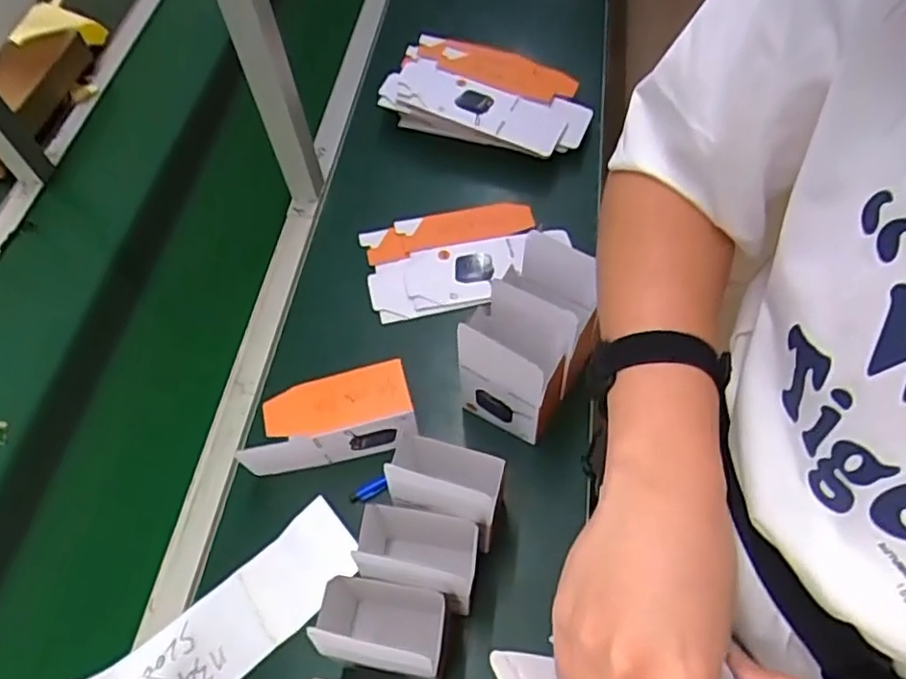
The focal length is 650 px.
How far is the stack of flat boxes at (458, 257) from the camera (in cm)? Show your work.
Endpoints: (369, 262), (535, 228)
Actual span ≈ 22.8 cm
Span in the image = √((535 - 369)² + (262 - 228)²) = 169 px
Distance from the camera = focal length × actual span / span in the image = 650 × 22.8 / 169 = 87.7 cm
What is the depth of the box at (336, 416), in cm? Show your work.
Endpoints: (235, 456), (413, 408)
Actual span ≈ 20.2 cm
Span in the image = √((413 - 235)² + (456 - 408)²) = 184 px
Distance from the camera = focal length × actual span / span in the image = 650 × 20.2 / 184 = 71.4 cm
